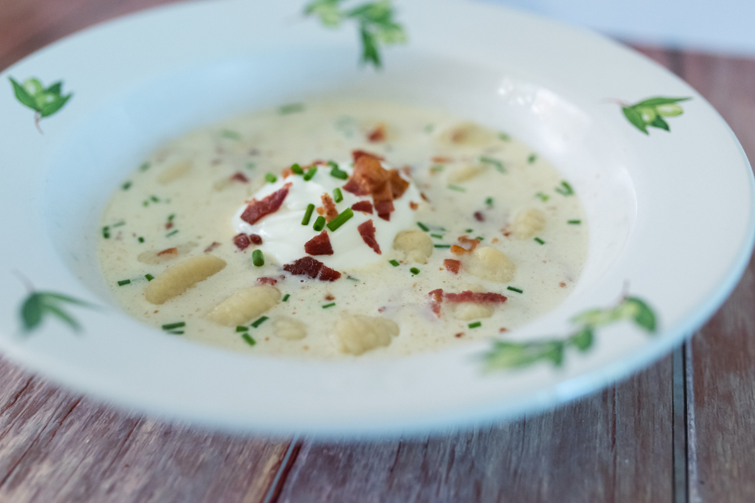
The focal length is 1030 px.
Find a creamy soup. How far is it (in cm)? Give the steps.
Location: (344, 234)
Edges: (102, 237), (586, 230)
Span in the image = √((586 − 102)² + (237 − 230)²) = 484 px
True span ≈ 15.1 cm
Depth = focal length × true span ÷ span in the image = 1030 × 15.1 ÷ 484 = 32.1 cm
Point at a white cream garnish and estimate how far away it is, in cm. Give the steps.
Location: (342, 238)
Edges: (231, 222), (414, 225)
Span in the image = √((414 − 231)² + (225 − 222)²) = 183 px
True span ≈ 5.6 cm
Depth = focal length × true span ÷ span in the image = 1030 × 5.6 ÷ 183 = 31.5 cm
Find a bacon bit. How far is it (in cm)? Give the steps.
Location: (312, 269)
Edges: (284, 265), (340, 275)
Span in the image = √((340 − 284)² + (275 − 265)²) = 57 px
True span ≈ 1.7 cm
Depth = focal length × true span ÷ span in the image = 1030 × 1.7 ÷ 57 = 30.7 cm
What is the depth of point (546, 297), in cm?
30.0
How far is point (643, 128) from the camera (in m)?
0.322
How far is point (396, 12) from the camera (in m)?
0.391
